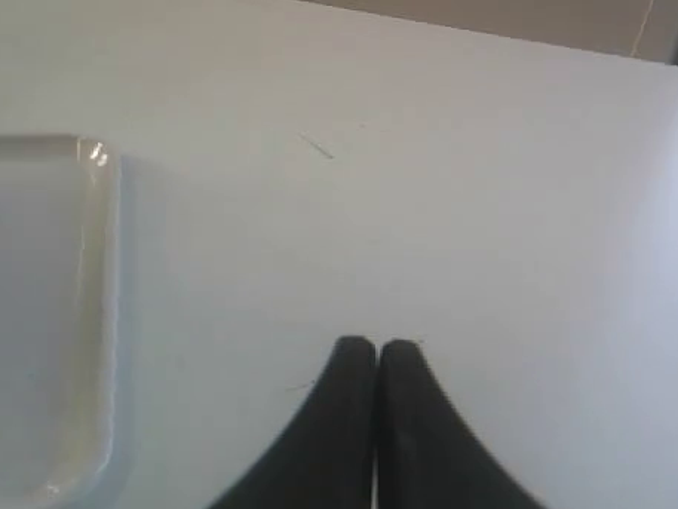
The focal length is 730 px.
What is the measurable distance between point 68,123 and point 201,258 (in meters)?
0.153

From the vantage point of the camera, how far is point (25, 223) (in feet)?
1.244

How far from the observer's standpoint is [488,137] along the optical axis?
19.40 inches

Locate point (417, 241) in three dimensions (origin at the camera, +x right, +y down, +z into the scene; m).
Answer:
(0.043, -0.007, 0.400)

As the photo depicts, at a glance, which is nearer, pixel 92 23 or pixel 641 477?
pixel 641 477

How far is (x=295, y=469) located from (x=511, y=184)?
392 mm

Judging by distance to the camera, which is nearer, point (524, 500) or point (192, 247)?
point (524, 500)

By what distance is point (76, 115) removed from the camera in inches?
18.34

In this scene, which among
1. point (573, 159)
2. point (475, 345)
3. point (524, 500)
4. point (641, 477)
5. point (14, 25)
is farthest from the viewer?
point (14, 25)

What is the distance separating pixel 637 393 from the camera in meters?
0.332

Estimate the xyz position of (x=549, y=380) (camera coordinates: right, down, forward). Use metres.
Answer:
(0.096, 0.057, 0.334)

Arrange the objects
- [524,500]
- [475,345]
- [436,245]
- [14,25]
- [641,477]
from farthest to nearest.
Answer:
[14,25], [436,245], [475,345], [641,477], [524,500]

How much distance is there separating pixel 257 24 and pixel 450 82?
0.559 ft

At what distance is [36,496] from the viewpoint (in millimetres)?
269

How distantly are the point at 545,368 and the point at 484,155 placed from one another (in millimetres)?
181

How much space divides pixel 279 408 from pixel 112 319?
3.37 inches

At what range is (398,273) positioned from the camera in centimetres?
37.8

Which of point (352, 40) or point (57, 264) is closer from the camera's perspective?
point (57, 264)

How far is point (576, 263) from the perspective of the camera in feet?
1.307

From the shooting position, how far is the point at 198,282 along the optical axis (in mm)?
360

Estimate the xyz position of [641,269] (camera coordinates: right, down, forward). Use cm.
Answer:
(16.7, 0.8, 40.0)

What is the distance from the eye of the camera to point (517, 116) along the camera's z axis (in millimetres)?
518

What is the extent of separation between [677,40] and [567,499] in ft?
2.103
